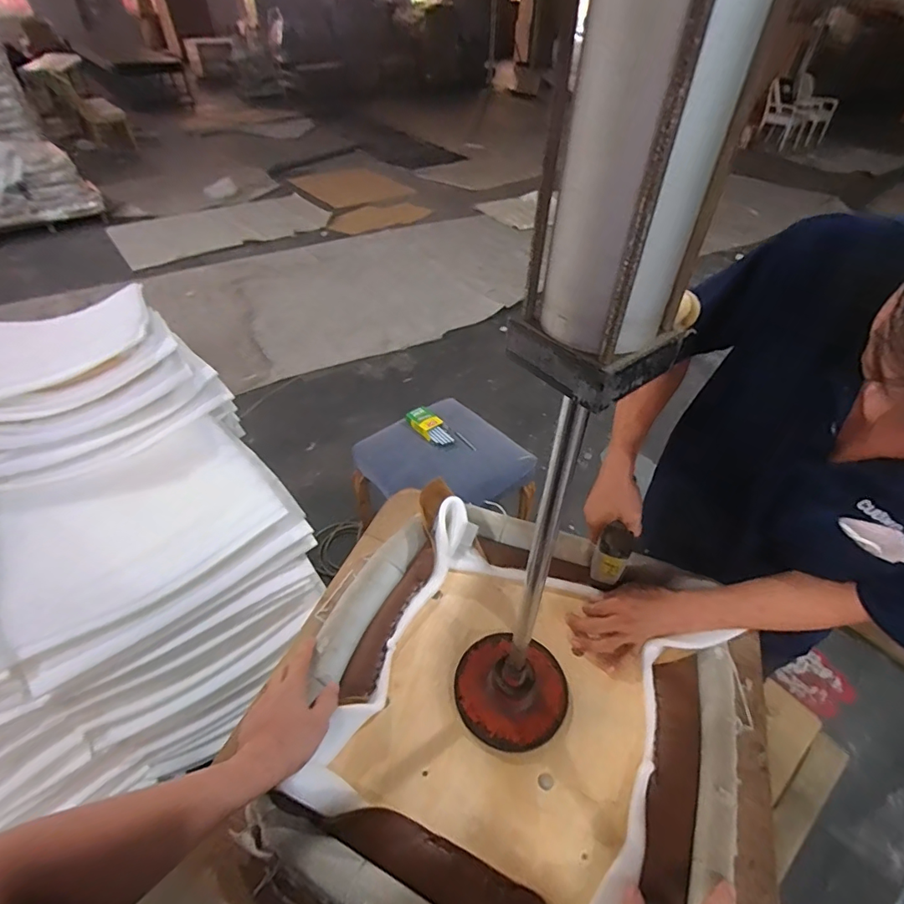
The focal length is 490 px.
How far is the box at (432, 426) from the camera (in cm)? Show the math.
Edge pixels: (411, 410), (452, 445)
True span ≈ 17.6 cm
Span in pixels = √((452 - 411)² + (445 - 410)²) = 54 px
Depth = focal length × true span / span in pixels = 490 × 17.6 / 54 = 159.7 cm
